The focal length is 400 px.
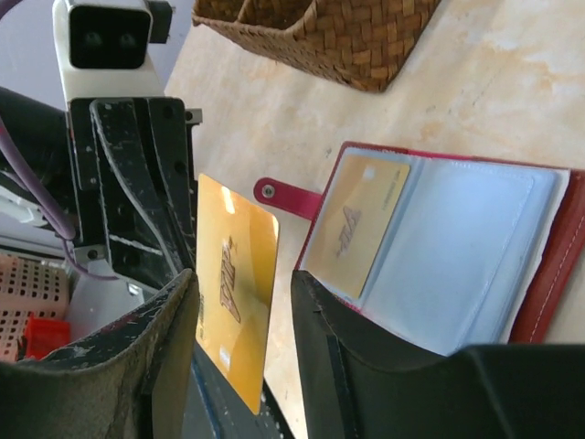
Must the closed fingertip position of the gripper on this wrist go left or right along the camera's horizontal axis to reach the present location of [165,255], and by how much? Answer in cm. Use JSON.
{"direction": "left", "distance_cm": 4.5}

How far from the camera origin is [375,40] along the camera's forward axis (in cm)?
25.1

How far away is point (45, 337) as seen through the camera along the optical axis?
0.741m

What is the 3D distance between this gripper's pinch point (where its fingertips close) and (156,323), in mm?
61

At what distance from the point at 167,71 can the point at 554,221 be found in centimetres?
69.7

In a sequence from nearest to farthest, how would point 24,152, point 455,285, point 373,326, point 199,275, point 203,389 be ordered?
point 373,326, point 199,275, point 455,285, point 24,152, point 203,389

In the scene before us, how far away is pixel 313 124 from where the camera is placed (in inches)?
13.13

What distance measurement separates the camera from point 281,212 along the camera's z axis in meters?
0.335

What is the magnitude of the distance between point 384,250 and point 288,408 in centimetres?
13.2

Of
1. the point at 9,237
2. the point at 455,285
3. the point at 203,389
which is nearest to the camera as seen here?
the point at 455,285

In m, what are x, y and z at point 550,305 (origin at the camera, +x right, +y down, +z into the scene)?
(0.105, 0.035, 0.170)

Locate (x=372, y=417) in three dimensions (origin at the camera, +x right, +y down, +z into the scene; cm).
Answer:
(1.1, 2.8, 5.6)

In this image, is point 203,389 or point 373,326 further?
point 203,389

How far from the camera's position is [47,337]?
744mm

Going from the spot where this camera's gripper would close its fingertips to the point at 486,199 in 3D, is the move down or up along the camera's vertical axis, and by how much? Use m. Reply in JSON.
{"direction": "up", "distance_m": 0.031}

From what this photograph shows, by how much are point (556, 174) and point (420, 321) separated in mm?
90

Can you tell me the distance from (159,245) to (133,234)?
0.034 metres

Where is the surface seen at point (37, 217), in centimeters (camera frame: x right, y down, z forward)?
(-28.0, -0.3, 40.9)

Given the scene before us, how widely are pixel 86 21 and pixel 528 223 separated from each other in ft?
0.756

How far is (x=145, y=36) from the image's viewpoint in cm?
21.3

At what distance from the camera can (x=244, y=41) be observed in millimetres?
365

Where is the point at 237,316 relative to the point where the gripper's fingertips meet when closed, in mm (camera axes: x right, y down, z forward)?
(-4, 16, 4)

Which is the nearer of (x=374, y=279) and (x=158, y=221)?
(x=158, y=221)

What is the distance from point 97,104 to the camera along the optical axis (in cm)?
19.8

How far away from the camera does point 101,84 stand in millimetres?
216

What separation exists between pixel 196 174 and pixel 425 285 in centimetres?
35.8
